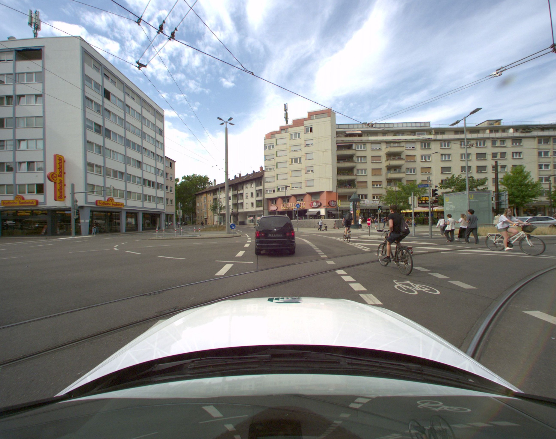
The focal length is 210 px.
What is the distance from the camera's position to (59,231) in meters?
28.5

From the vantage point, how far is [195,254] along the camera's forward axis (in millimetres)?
9278

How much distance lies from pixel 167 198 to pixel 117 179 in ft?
47.1

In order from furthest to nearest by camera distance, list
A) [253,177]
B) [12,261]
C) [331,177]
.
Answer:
[253,177] > [331,177] > [12,261]

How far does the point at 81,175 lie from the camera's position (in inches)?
1031

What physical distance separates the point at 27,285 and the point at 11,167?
3842 centimetres

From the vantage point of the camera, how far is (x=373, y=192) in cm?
4542

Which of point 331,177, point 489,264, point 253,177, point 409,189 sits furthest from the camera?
point 253,177

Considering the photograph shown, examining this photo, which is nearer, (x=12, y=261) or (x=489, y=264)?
(x=489, y=264)

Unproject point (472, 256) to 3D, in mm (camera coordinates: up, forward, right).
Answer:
(-1403, 7747, 7083)

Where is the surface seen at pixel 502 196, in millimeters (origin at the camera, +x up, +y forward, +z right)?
(2697, 25680, 27245)

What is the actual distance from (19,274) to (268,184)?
1880 inches

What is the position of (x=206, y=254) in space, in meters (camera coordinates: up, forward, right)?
(-1.60, 9.21, -3.35)

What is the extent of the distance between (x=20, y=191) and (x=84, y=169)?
864 cm

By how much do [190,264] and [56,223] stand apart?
32.9 metres

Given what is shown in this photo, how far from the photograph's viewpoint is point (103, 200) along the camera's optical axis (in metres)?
28.8

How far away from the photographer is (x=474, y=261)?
6.81 m

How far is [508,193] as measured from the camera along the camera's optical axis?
82.1 ft

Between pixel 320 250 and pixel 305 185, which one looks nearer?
pixel 320 250

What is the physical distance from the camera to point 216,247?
11609 mm

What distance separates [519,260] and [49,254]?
63.0ft

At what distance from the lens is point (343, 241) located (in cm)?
1380

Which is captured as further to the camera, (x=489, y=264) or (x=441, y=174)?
(x=441, y=174)
